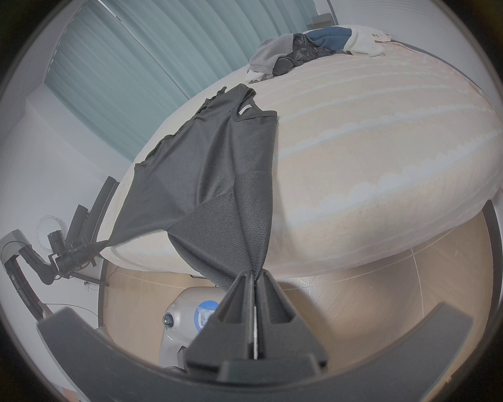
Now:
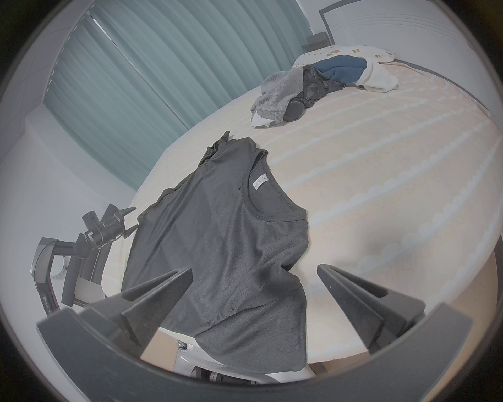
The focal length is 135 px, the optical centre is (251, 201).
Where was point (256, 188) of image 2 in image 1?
[241, 113]
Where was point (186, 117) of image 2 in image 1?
[187, 88]
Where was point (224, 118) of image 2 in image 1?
[224, 84]
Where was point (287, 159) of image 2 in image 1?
[270, 94]
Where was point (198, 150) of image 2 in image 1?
[197, 108]
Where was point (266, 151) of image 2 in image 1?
[253, 91]
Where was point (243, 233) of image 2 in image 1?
[225, 139]
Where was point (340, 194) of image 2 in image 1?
[307, 104]
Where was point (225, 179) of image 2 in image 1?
[217, 115]
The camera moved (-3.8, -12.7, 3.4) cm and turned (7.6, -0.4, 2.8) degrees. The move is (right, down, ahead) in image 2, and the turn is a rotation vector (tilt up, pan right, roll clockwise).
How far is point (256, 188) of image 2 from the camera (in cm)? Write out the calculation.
Match in image 1: (241, 113)
Lens distortion: too large to triangulate
Depth ≈ 25.0 cm
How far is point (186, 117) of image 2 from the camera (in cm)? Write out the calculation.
Match in image 1: (187, 88)
Lens distortion: too large to triangulate
Depth ≈ 129.8 cm
